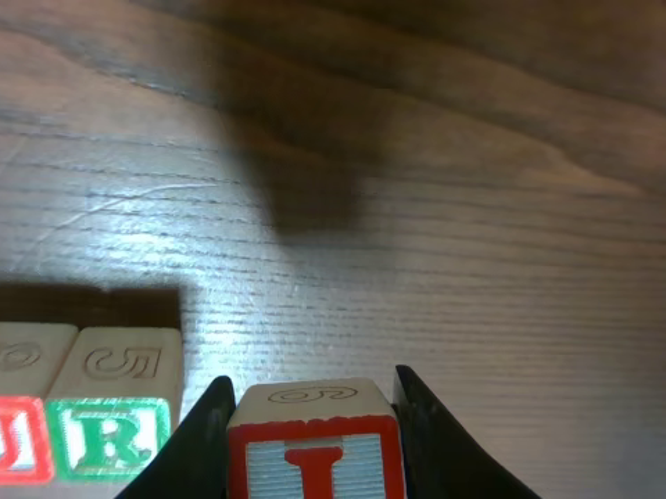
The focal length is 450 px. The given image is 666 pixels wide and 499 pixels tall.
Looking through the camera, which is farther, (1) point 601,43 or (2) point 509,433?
(2) point 509,433

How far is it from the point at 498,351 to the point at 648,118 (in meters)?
0.09

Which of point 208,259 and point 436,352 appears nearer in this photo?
point 208,259

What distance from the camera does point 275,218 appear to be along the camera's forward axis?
12.7cm

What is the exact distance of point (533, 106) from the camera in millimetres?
127

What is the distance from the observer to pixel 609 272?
0.518 feet

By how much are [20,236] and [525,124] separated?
14.2cm

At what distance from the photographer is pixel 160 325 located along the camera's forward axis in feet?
0.44

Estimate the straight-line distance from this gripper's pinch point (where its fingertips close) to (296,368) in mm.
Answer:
58

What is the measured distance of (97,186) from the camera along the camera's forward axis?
4.48 inches

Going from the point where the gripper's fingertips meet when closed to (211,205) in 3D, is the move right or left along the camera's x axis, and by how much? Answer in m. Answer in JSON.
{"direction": "left", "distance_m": 0.027}

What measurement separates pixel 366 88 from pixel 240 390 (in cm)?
10.4

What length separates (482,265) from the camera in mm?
147

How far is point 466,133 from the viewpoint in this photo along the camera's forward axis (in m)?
0.13

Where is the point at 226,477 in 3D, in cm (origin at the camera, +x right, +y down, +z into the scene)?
(-1.8, 3.8, 7.4)

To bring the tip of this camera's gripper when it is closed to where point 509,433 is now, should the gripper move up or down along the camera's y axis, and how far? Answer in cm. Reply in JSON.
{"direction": "down", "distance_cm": 4.0}

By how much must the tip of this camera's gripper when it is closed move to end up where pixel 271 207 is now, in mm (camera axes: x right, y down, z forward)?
(-11, -46, 31)

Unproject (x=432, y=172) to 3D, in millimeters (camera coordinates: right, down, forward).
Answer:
(28, -22, 130)

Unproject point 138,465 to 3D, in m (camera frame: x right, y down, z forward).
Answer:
(-0.053, 0.058, 0.118)

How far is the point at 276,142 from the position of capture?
0.12m

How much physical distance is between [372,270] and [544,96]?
0.07 m

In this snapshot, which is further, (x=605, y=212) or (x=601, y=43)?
(x=605, y=212)

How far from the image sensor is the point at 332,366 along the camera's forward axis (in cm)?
15.4

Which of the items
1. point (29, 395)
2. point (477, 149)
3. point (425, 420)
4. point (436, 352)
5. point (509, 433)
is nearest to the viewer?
point (425, 420)

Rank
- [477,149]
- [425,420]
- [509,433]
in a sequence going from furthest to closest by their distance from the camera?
1. [509,433]
2. [477,149]
3. [425,420]

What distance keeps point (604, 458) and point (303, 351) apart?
151 millimetres

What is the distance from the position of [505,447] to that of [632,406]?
5.4 centimetres
